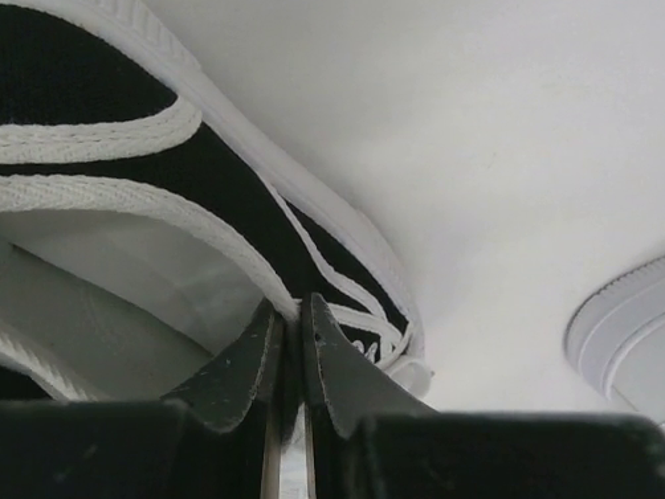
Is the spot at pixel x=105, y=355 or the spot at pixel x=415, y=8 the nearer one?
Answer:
It's the spot at pixel x=105, y=355.
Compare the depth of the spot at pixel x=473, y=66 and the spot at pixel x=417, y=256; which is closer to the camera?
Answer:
Should be the spot at pixel x=473, y=66.
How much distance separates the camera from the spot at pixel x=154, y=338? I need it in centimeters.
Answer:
Estimated at 15.5 centimetres.
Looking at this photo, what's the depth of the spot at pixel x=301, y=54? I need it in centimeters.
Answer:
19.7 centimetres or so.
